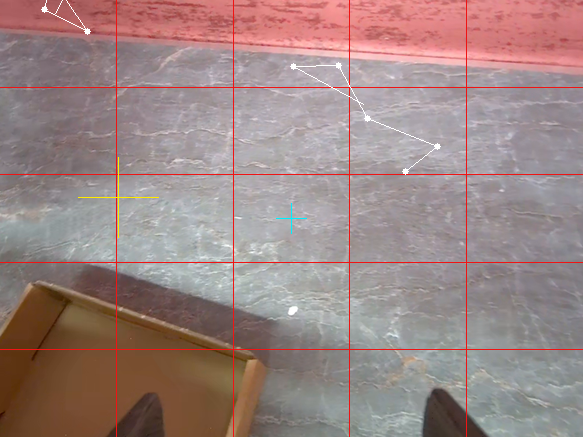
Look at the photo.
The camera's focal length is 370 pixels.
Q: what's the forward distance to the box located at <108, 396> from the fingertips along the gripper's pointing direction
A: Approx. 13.8 cm
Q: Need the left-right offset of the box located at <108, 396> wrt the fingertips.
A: Left 13.9 cm
